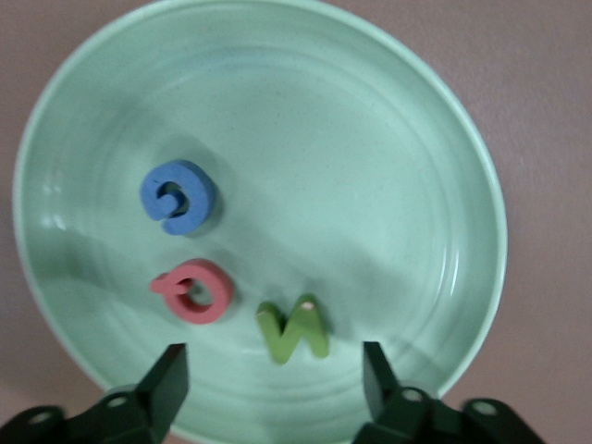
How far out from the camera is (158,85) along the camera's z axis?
0.471 feet

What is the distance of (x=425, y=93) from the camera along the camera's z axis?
0.120m

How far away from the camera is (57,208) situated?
0.510 ft

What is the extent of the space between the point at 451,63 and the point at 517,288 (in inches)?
3.96

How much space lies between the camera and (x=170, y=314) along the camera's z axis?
0.591ft

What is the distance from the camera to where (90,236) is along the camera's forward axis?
168 mm

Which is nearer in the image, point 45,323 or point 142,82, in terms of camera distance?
point 142,82

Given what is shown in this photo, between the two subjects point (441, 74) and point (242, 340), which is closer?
point (441, 74)

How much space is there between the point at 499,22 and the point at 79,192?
183 mm

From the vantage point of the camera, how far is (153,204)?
0.508 ft

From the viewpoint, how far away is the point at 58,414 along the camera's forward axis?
10.1 cm

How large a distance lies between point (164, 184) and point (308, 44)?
0.082 m

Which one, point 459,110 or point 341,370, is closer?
point 459,110

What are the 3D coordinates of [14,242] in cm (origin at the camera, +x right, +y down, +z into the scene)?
(-14.9, 1.0, 18.6)

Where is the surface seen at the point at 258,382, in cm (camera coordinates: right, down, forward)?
(-2.0, 8.2, 18.5)

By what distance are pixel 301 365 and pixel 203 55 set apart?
0.148 meters

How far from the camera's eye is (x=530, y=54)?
0.130 metres

